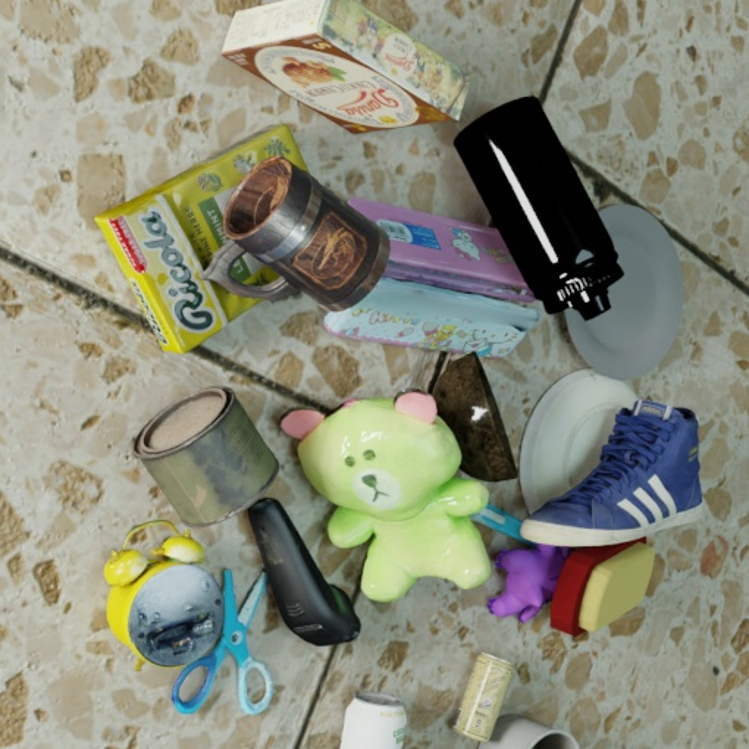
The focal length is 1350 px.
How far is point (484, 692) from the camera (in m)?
1.28
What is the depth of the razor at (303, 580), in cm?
115.4
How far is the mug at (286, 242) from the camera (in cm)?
104.9
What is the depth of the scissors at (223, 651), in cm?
112.6
